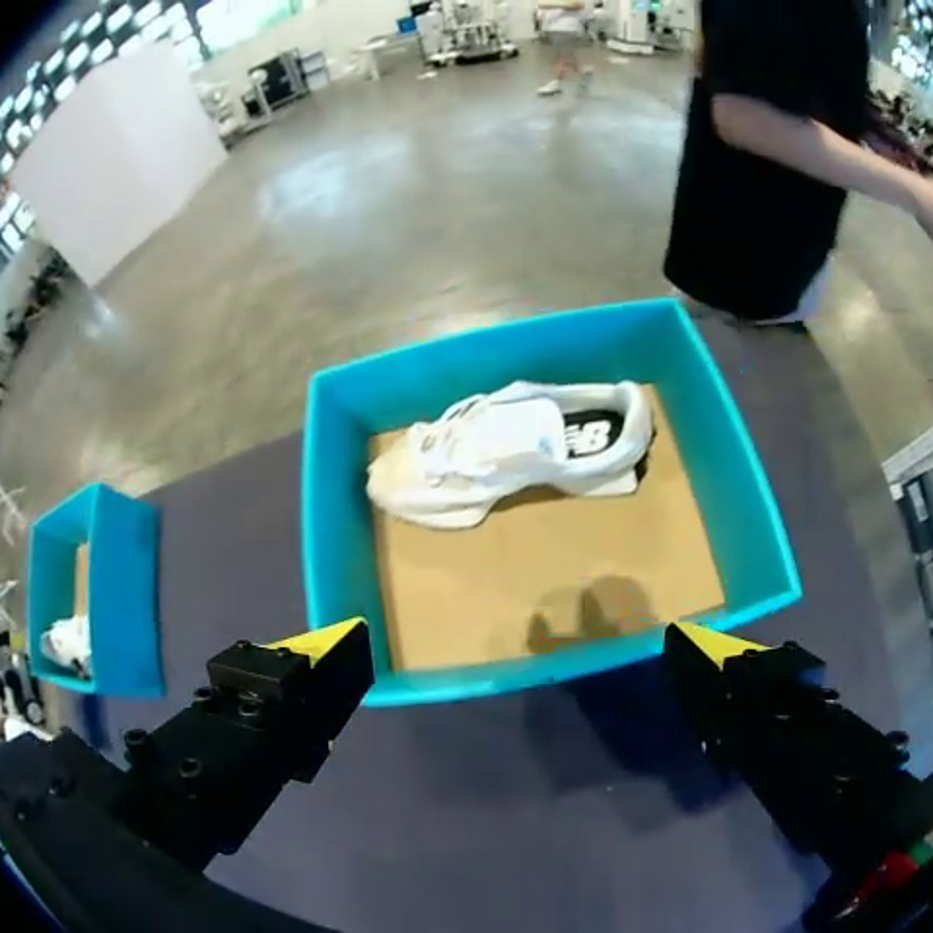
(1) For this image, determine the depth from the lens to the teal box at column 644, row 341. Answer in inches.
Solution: It's about 16.0 inches away.
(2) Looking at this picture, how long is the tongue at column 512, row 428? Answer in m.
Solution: That's around 0.086 metres.
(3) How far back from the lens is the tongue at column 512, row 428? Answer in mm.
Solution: It's about 362 millimetres away.
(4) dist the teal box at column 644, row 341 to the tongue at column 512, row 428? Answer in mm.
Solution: That's roughly 179 millimetres.
